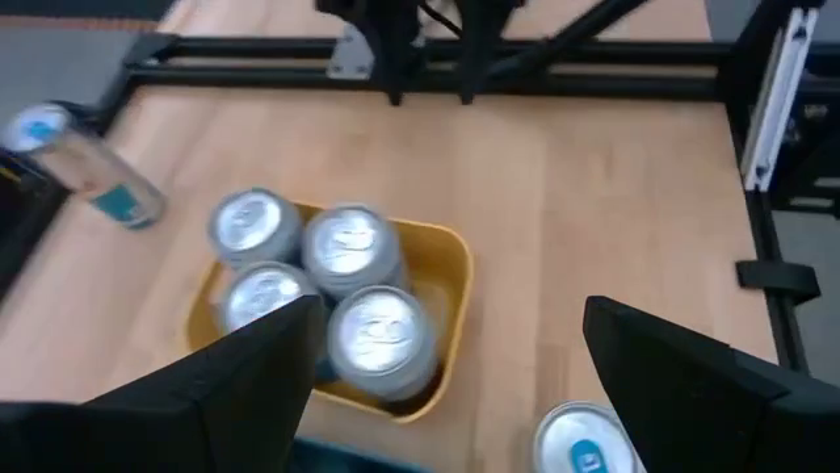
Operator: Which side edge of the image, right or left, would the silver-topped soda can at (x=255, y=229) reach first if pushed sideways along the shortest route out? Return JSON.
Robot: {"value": "left"}
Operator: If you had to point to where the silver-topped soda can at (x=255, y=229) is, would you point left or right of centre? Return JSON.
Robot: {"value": "left"}
